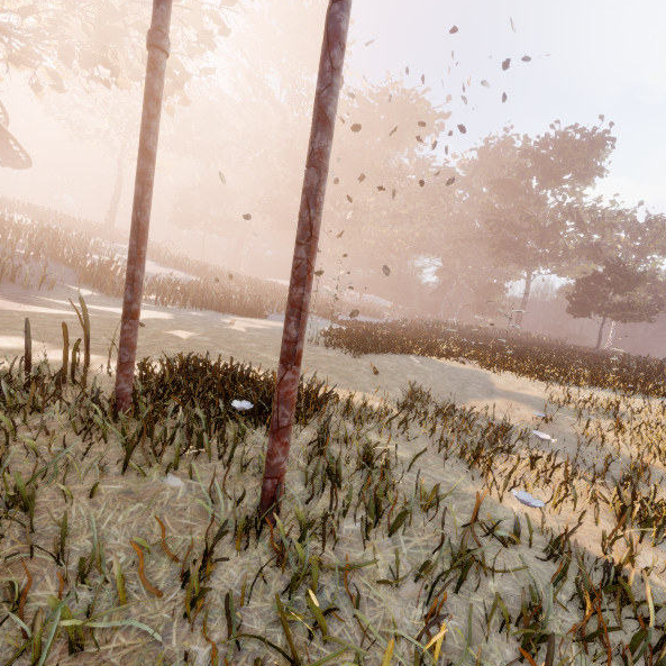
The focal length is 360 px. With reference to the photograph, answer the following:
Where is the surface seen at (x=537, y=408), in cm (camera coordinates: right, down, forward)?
(518, 190, 911)

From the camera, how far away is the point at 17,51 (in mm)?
13396

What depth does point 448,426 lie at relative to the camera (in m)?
6.62

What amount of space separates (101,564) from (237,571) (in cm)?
76

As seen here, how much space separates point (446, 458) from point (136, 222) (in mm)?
4447

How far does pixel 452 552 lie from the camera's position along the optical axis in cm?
253

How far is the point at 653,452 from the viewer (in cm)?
689

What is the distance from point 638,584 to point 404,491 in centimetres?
193

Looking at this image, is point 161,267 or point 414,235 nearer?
point 161,267

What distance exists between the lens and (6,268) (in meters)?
12.8

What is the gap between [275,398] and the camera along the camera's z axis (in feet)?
8.31

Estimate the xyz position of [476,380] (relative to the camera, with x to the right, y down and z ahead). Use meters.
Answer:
(4.34, 1.41, 10.84)

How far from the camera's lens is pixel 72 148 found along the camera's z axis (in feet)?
221

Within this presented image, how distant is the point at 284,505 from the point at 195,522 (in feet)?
2.17

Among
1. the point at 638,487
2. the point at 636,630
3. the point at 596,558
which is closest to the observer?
the point at 636,630

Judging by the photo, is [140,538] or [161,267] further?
[161,267]

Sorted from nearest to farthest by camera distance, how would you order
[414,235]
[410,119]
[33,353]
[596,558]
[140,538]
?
[140,538], [596,558], [33,353], [410,119], [414,235]

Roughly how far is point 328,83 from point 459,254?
237ft

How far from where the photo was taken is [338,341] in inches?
496

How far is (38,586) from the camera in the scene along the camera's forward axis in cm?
190

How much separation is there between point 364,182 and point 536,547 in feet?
168

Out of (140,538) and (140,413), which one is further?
(140,413)

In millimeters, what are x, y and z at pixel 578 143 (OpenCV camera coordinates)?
(29417, -22729, 42558)
